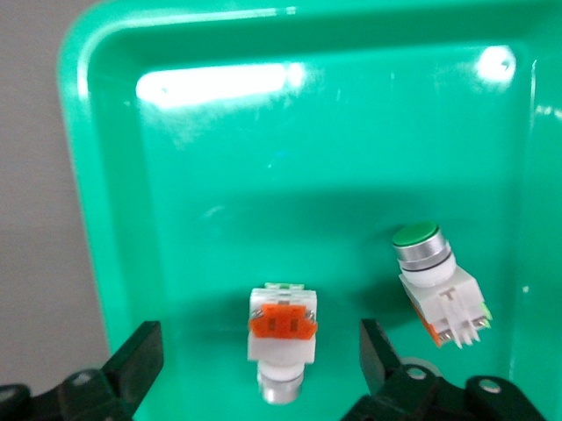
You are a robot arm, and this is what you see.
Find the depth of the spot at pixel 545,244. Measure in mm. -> ~186 millimetres.
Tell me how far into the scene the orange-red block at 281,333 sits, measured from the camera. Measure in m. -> ~0.183 metres.
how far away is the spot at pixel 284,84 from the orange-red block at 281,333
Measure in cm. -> ~13.5 centimetres.
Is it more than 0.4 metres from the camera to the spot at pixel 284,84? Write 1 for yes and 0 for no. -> 0
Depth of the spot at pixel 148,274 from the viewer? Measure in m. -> ~0.197 metres.
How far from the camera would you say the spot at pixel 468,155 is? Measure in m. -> ~0.190 metres.
